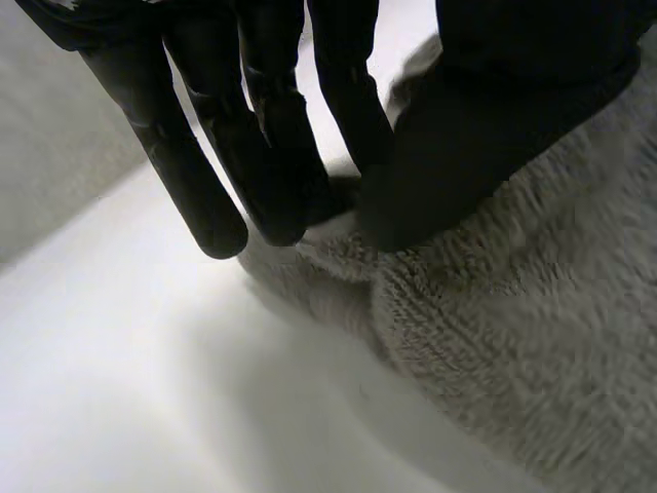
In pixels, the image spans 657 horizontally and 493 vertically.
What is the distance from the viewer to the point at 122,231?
42.0 centimetres

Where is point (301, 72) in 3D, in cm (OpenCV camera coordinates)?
(-4.1, -25.8, 58.4)

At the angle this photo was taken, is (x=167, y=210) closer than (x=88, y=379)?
No

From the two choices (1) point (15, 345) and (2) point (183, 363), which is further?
(1) point (15, 345)

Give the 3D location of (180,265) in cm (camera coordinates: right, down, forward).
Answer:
(-11.7, 1.2, 31.5)

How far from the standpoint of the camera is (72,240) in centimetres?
46.4

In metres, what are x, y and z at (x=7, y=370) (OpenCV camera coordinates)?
(-0.250, 0.093, 0.310)

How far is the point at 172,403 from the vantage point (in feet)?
0.695

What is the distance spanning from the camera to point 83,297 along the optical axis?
34.7cm

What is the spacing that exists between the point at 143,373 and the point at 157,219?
20.3 cm

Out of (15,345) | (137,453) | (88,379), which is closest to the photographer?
(137,453)

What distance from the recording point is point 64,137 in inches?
20.00

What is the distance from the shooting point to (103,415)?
0.228 metres

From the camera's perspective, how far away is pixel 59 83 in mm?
492

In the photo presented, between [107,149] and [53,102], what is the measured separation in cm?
7.9

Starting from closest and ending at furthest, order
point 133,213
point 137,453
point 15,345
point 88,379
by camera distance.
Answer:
point 137,453 < point 88,379 < point 15,345 < point 133,213

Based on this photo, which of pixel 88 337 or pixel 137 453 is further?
pixel 88 337

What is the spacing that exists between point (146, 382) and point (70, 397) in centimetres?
6.2

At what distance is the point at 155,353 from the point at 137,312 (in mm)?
58

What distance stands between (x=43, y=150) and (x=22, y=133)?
28mm

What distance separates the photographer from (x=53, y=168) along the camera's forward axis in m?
0.508

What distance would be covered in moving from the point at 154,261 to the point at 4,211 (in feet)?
0.954

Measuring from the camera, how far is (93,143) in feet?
1.743
